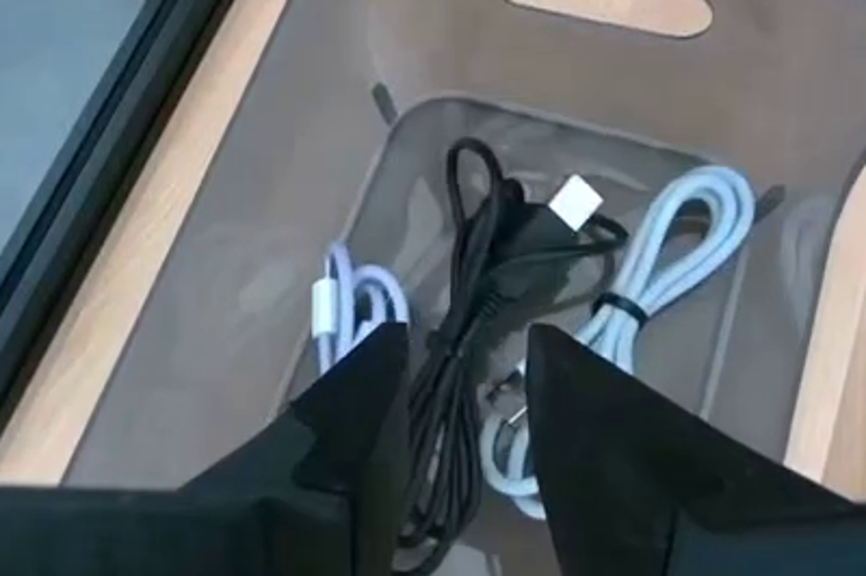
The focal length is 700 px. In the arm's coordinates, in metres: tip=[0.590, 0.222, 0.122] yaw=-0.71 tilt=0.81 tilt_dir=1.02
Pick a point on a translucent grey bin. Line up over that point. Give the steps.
Translucent grey bin: pixel (568, 94)
Spot straight below the gripper: (497, 450)
Error right in the picture ~ 0.030 m
Error up in the picture ~ 0.110 m
Picture right, in the arm's axes = (cos(yaw), sin(yaw)) = (cos(-0.71), sin(-0.71)) = (0.758, -0.652)
Picture up, in the arm's axes = (-sin(yaw), cos(yaw)) = (0.652, 0.758)
Move = error right * picture right + error up * picture up = 0.030 * (0.758, -0.652) + 0.110 * (0.652, 0.758) = (0.094, 0.064) m
Goal = tip + move = (0.590, 0.222) + (0.094, 0.064) = (0.684, 0.286) m
Distance to move = sqrt(0.094**2 + 0.064**2) = 0.114 m
Lined up before the move (within 0.02 m)? 0.114 >= 0.02, so no
